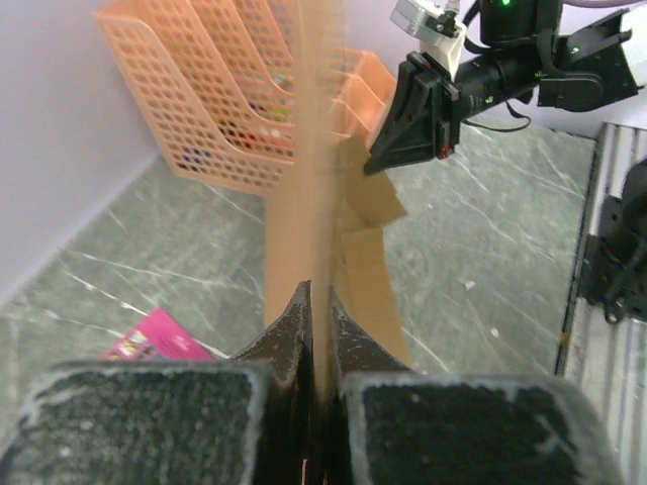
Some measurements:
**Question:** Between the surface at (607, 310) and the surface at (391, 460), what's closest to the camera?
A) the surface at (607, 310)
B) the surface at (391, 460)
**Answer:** B) the surface at (391, 460)

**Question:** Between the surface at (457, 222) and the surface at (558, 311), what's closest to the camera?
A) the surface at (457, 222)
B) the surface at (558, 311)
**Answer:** B) the surface at (558, 311)

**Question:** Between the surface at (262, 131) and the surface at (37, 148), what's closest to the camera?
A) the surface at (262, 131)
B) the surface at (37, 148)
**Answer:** B) the surface at (37, 148)

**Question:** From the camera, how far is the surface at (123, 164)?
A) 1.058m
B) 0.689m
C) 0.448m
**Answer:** B) 0.689m

